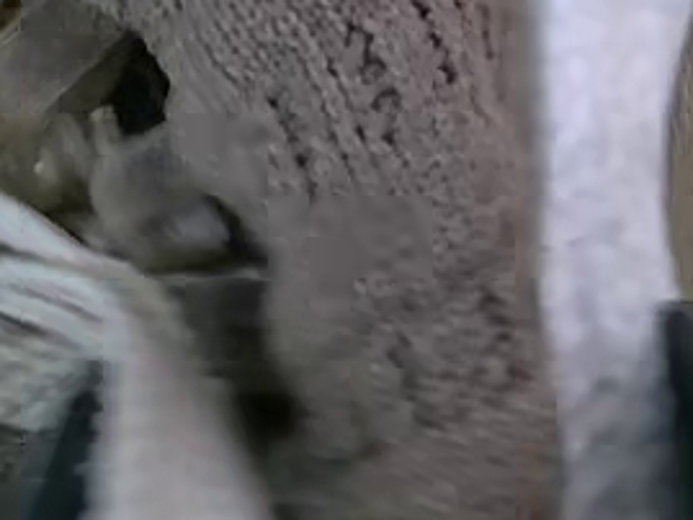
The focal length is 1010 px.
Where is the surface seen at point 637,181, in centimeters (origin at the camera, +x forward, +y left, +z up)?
(9.4, -2.7, 0.7)

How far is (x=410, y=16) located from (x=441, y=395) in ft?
0.096

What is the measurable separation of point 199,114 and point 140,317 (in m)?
0.018

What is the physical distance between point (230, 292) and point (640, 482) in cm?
4.0

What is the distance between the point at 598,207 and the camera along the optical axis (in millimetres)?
92

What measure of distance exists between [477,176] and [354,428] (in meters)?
0.022

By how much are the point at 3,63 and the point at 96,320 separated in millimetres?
24

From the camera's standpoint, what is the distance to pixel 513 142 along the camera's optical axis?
8.0 centimetres

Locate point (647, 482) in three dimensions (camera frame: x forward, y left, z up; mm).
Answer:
(90, -27, -20)

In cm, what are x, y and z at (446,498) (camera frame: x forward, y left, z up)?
(7.8, -0.8, -1.8)

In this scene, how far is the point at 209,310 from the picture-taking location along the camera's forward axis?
0.275ft

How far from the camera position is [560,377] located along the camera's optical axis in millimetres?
89

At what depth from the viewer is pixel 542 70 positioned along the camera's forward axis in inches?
3.53

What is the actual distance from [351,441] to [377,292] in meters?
0.012

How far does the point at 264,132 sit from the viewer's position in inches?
3.05

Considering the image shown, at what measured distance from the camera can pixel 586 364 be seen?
0.091 m

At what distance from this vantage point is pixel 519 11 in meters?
0.083

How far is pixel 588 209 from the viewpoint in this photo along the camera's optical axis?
9.2 cm
